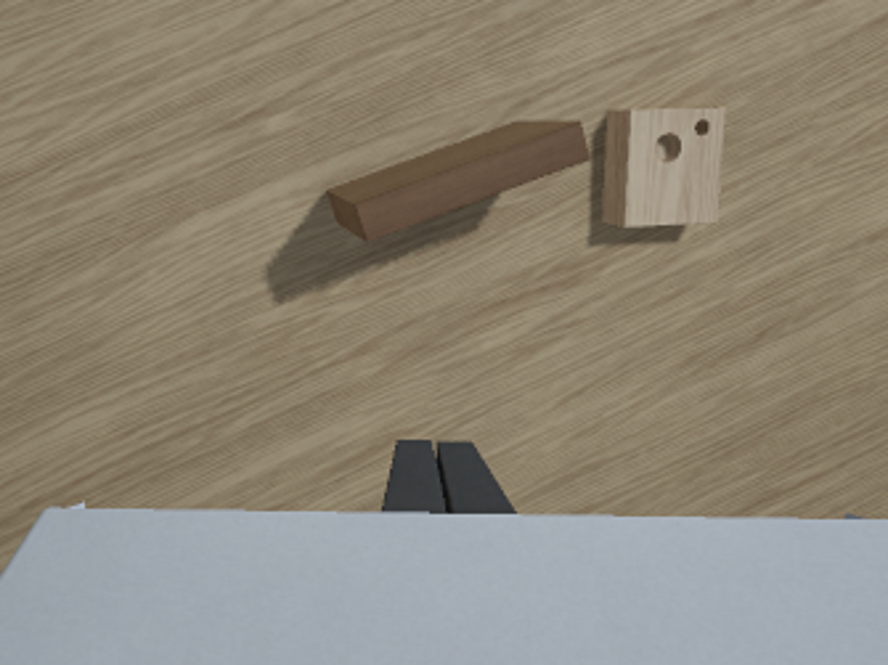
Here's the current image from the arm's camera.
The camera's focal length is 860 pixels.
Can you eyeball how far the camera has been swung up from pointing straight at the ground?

around 22°

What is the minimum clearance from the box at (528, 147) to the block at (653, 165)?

around 5.5 centimeters

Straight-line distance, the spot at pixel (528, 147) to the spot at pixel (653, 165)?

around 12.6 centimeters

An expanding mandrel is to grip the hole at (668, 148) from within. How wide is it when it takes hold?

around 1.9 centimeters

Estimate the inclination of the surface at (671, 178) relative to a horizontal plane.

around 0°

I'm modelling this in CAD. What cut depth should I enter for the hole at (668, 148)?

around 1.2 centimeters

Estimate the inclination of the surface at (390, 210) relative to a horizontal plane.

around 1°

